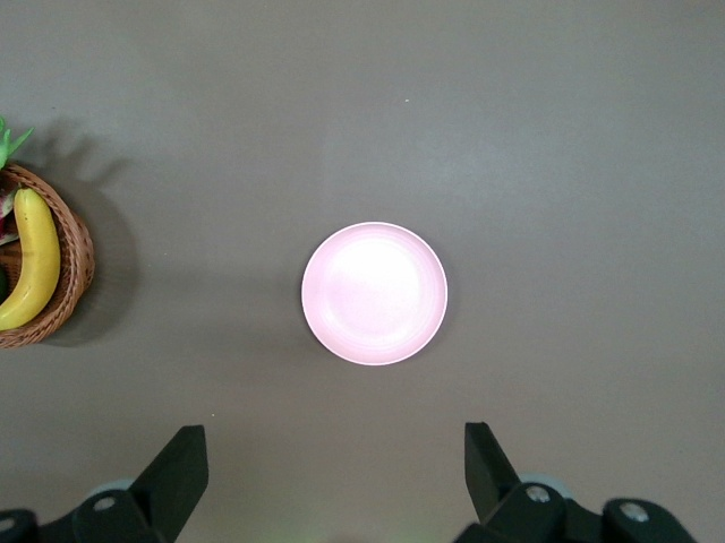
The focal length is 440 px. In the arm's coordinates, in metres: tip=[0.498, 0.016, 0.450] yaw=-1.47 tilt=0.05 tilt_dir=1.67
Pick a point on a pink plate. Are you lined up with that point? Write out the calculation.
Pink plate: at (374, 283)
Going straight down, the gripper lands at: (370, 279)
Error right in the image ~ 0.004 m
Error up in the image ~ -0.005 m
Image right, in the arm's axes = (cos(yaw), sin(yaw)) = (cos(-1.47), sin(-1.47)) = (0.101, -0.995)
Image up, in the arm's axes = (-sin(yaw), cos(yaw)) = (0.995, 0.101)
Move = error right * image right + error up * image up = 0.004 * (0.101, -0.995) + (-0.005) * (0.995, 0.101) = (-0.005, -0.004) m
New position = tip + move = (0.498, 0.016) + (-0.005, -0.004) = (0.493, 0.012) m
Distance to move = sqrt((-0.005)**2 + (-0.004)**2) = 0.006 m
Lined up (within 0.02 m)? 0.006 < 0.02, so yes
